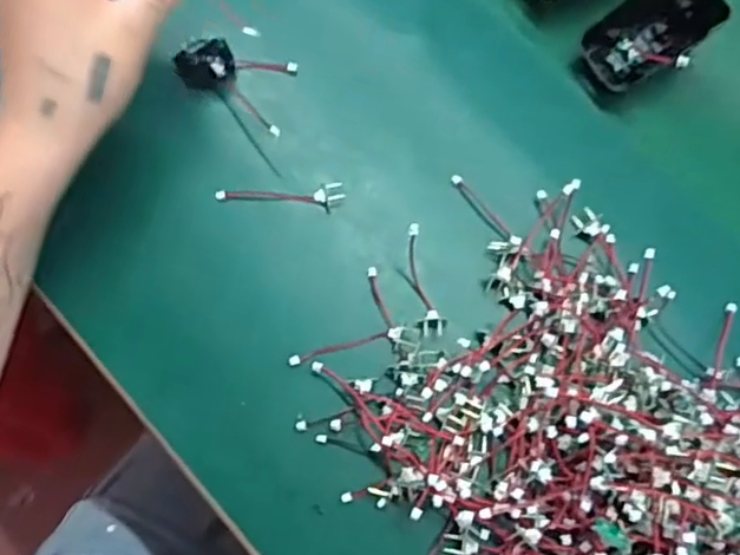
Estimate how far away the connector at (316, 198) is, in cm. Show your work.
Opposite edges: (217, 202), (345, 194)
Physical size ≈ 6.9 cm
Apparent size = √((345 − 217)² + (202 − 194)²) = 128 px
Focal length ≈ 710 px
Distance from the camera = focal length × physical size ÷ apparent size = 710 × 6.9 ÷ 128 = 38.3 cm
